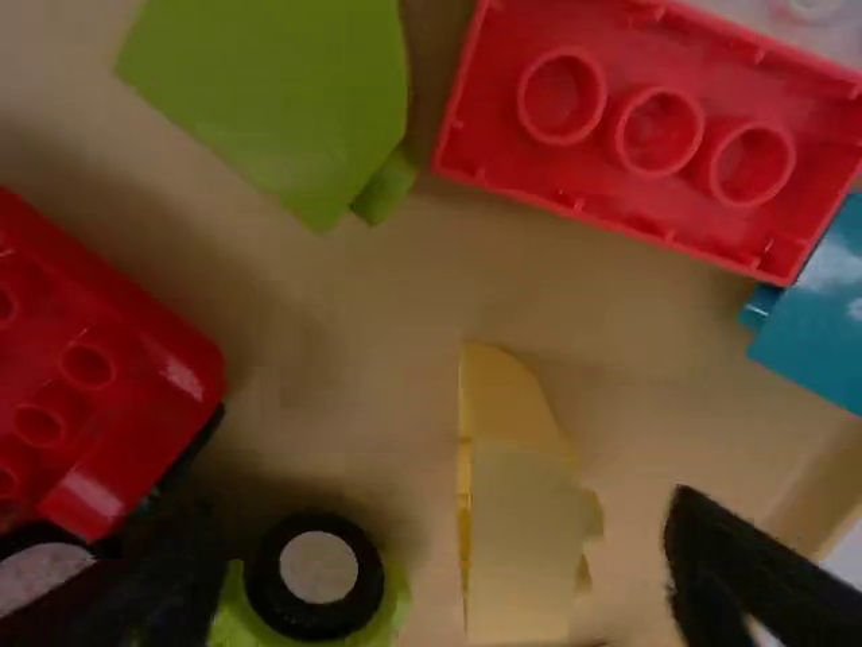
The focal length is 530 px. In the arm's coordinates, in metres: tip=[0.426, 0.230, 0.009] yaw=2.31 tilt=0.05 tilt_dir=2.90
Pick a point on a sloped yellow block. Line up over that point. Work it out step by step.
Sloped yellow block: pixel (519, 541)
Where the gripper would land: (439, 432)
Offset right in the picture ≈ 0.012 m
Offset up in the picture ≈ -0.002 m
Picture right, in the arm's axes = (cos(yaw), sin(yaw)) = (cos(2.31), sin(2.31)) = (-0.674, 0.739)
Picture up, in the arm's axes = (-sin(yaw), cos(yaw)) = (-0.739, -0.674)
Move = offset right * picture right + offset up * picture up = 0.012 * (-0.674, 0.739) + (-0.002) * (-0.739, -0.674) = (-0.007, 0.010) m
Goal = tip + move = (0.426, 0.230) + (-0.007, 0.010) = (0.419, 0.240) m
Distance to move = sqrt((-0.007)^2 + 0.010^2) = 0.012 m
Lined up already (within 0.02 m)? 0.012 < 0.02, so yes
